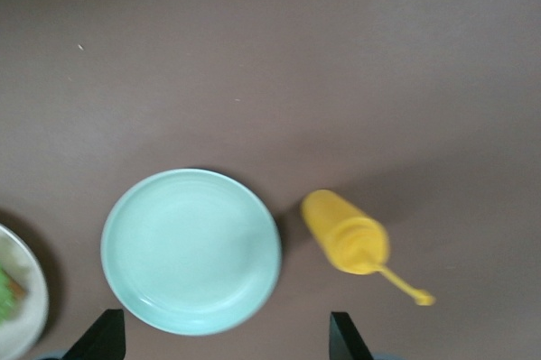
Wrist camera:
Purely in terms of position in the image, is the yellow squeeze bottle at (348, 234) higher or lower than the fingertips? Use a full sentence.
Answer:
In the image, the yellow squeeze bottle at (348, 234) appears higher than the fingertips.
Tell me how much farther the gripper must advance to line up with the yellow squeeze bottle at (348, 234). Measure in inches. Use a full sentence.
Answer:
Depth-wise, along the approach, the yellow squeeze bottle at (348, 234) lies in front of the fingers by 4.2 inches.
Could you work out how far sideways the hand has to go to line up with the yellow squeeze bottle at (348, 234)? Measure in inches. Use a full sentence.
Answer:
The lateral shift required before the jaws line up with the yellow squeeze bottle at (348, 234) is 3.3 inches to the right.
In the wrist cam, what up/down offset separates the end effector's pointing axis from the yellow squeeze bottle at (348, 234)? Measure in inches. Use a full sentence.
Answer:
Measured in the wrist cam image, the yellow squeeze bottle at (348, 234)'s vertical distance from the end effector's aim line is 0.6 inches up.
